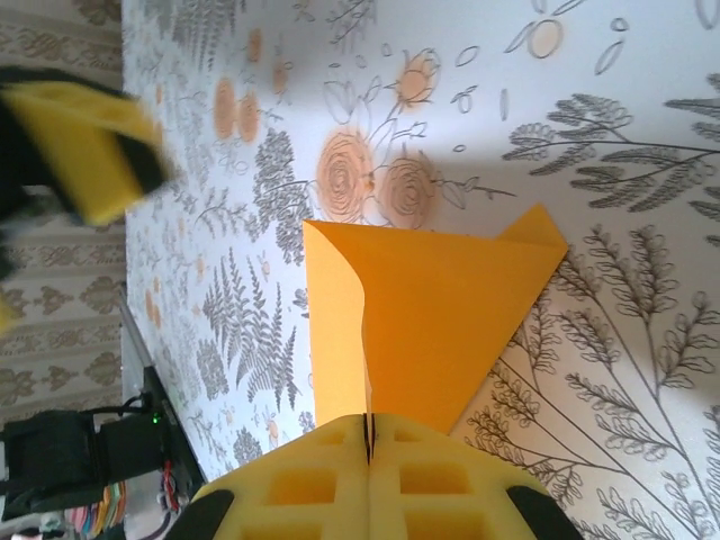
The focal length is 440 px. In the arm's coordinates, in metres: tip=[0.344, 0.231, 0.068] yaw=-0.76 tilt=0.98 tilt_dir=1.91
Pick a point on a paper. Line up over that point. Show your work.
Paper: pixel (450, 316)
Going straight down, the gripper lands at: (523, 382)
Error right in the image ≈ -0.010 m
Error up in the image ≈ 0.021 m
Image right, in the arm's axes = (cos(yaw), sin(yaw)) = (cos(-0.76), sin(-0.76)) = (0.725, -0.689)
Image up, in the arm's axes = (-sin(yaw), cos(yaw)) = (0.689, 0.725)
Move = error right * image right + error up * image up = -0.010 * (0.725, -0.689) + 0.021 * (0.689, 0.725) = (0.007, 0.022) m
New position = tip + move = (0.344, 0.231) + (0.007, 0.022) = (0.351, 0.253) m
Distance to move = sqrt(0.007^2 + 0.022^2) = 0.023 m
Lined up to begin with (within 0.02 m)? 0.023 >= 0.02, so no
